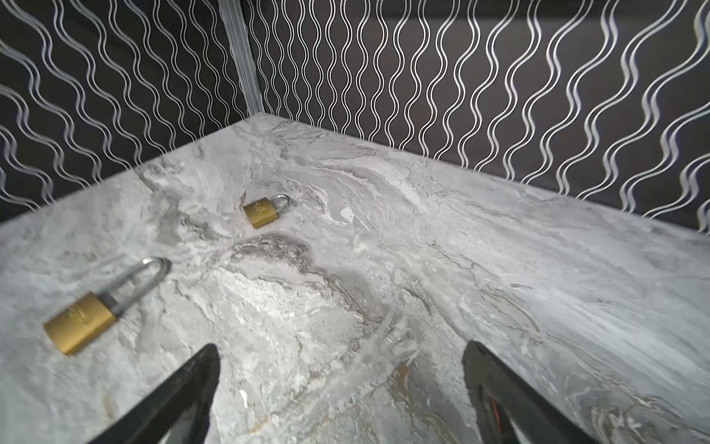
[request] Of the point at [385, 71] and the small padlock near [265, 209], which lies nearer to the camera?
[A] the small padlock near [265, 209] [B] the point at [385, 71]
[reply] [A]
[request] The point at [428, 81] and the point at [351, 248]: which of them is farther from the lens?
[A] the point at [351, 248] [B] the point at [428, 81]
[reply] [B]
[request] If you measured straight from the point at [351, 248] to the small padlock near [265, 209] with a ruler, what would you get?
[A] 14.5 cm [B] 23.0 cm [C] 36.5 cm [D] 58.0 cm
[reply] [A]
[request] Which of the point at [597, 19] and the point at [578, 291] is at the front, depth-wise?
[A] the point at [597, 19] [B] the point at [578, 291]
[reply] [B]
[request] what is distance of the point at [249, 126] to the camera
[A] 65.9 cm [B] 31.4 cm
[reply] [A]
